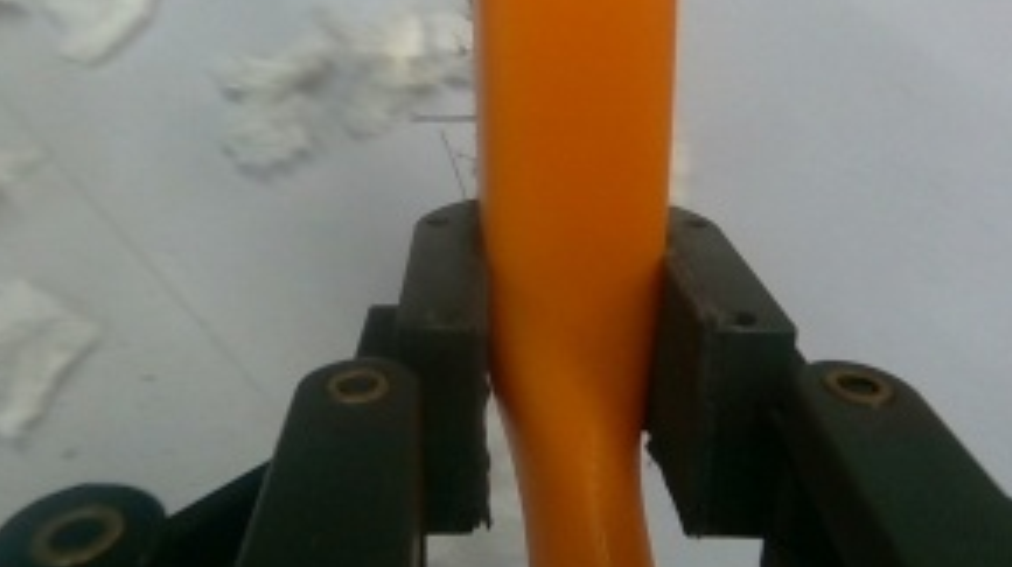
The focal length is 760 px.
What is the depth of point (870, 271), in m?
0.23
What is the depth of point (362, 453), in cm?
6.2
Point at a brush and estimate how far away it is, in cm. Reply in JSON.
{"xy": [569, 68], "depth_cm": 8.1}
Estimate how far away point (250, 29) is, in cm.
25.8
